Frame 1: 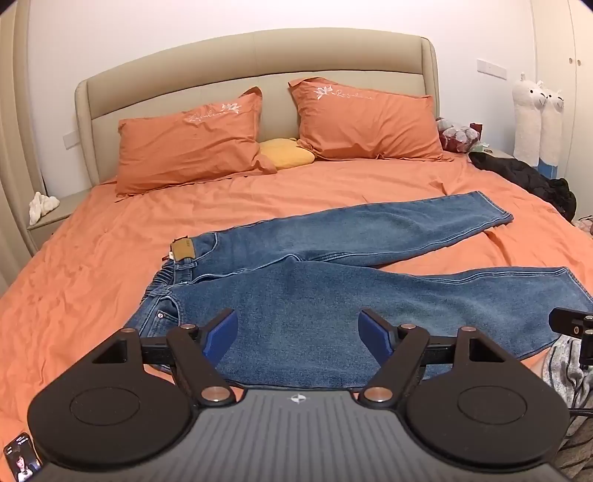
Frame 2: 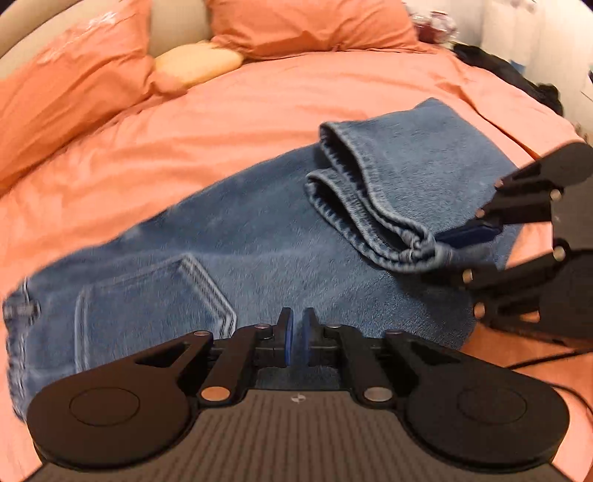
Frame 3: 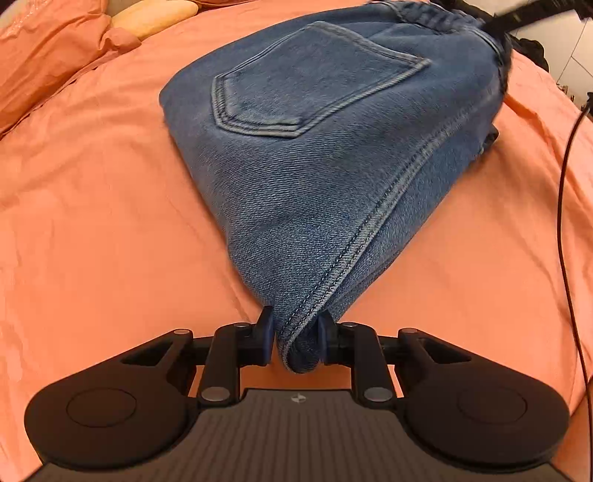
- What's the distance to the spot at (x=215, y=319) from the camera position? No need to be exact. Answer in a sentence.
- The scene depth at the spot at (x=215, y=319) is 0.17 metres.
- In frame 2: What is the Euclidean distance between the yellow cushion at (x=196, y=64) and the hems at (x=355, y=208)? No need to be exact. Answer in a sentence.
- Measured in 3D, the distance from the yellow cushion at (x=196, y=64) to the hems at (x=355, y=208) is 0.57 metres.
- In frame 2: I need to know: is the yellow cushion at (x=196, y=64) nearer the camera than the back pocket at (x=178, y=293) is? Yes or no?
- no
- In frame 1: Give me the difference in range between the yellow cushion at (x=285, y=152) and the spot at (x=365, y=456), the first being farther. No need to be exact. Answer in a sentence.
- Seen from the camera, the yellow cushion at (x=285, y=152) lies further off than the spot at (x=365, y=456) by about 1.01 metres.
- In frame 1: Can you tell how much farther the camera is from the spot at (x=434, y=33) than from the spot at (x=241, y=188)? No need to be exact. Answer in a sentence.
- Along the optical axis, the spot at (x=434, y=33) is offset behind the spot at (x=241, y=188) by 0.27 metres.
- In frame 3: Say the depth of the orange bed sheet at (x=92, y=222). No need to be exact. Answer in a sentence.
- Measured from the camera, the orange bed sheet at (x=92, y=222) is 0.21 metres away.
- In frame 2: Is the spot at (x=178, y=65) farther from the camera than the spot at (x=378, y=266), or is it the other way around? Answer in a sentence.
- For the spot at (x=178, y=65) versus the spot at (x=378, y=266), the deeper object is the spot at (x=178, y=65).
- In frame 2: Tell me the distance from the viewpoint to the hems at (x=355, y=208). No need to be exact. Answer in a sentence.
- The distance between the lens and the hems at (x=355, y=208) is 0.23 metres.
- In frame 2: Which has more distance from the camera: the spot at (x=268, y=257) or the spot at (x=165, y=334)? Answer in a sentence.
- Comparing the spot at (x=165, y=334) with the spot at (x=268, y=257), the object at greater depth is the spot at (x=268, y=257).
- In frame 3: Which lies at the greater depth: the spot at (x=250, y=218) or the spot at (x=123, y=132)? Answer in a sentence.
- Seen from the camera, of the spot at (x=250, y=218) and the spot at (x=123, y=132) the further one is the spot at (x=123, y=132).
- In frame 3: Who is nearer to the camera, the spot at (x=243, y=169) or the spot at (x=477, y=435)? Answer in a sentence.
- Weighing the spot at (x=243, y=169) against the spot at (x=477, y=435) for camera distance, the nearer is the spot at (x=477, y=435).
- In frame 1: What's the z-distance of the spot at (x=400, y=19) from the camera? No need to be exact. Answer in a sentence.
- In camera coordinates, the spot at (x=400, y=19) has a depth of 1.09 metres.
